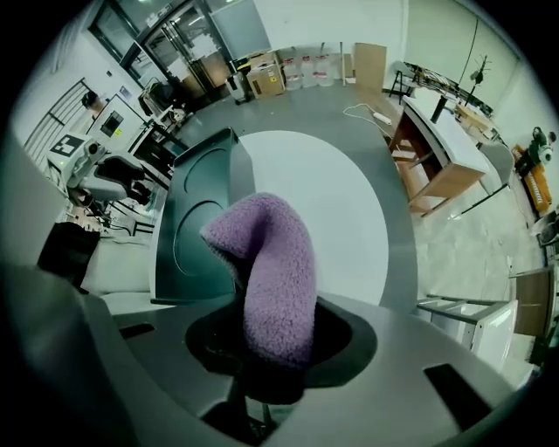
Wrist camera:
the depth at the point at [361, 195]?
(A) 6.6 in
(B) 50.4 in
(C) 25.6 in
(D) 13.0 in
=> (A) 6.6 in
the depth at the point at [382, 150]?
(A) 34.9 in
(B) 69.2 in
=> (A) 34.9 in
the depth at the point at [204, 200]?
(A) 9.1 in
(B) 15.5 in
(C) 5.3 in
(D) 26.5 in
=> (C) 5.3 in
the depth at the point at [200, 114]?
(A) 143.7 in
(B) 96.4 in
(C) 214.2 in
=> (B) 96.4 in
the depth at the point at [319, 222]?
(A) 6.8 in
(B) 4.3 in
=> (A) 6.8 in
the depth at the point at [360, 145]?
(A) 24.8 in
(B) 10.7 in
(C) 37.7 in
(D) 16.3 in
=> (C) 37.7 in
